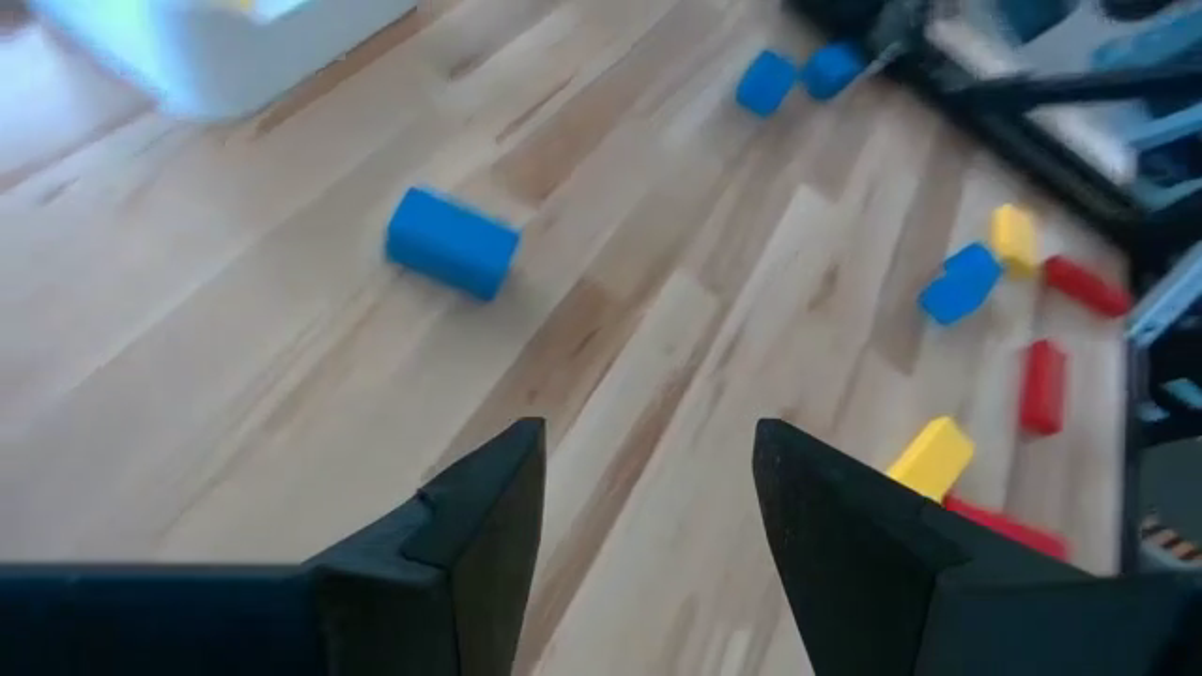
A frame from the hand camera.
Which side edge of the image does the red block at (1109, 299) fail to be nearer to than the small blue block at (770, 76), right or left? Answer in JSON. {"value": "left"}
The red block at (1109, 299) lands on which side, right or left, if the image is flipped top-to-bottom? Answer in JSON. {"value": "right"}
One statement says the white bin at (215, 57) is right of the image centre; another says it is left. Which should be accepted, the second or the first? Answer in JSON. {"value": "the second"}
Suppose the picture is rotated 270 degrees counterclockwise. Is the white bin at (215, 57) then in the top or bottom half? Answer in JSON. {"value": "top"}
